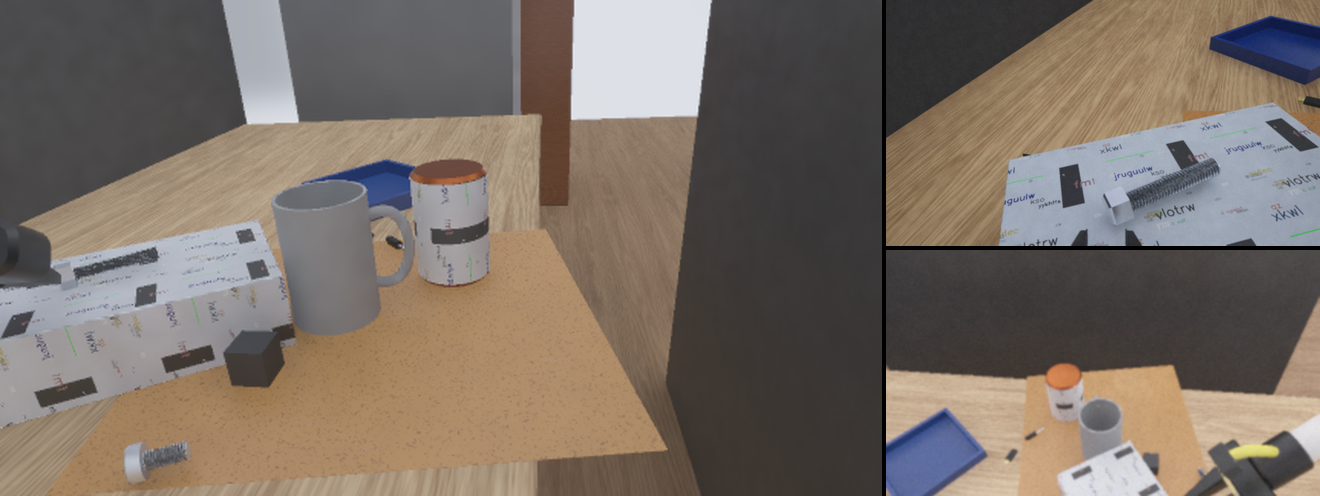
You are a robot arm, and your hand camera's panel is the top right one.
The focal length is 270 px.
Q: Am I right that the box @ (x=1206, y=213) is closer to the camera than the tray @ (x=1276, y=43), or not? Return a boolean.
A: true
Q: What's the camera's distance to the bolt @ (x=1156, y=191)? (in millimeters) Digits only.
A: 157
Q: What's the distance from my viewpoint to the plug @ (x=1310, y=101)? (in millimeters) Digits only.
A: 327
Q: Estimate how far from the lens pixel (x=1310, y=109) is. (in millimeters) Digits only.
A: 322
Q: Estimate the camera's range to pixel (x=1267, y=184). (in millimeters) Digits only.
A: 167
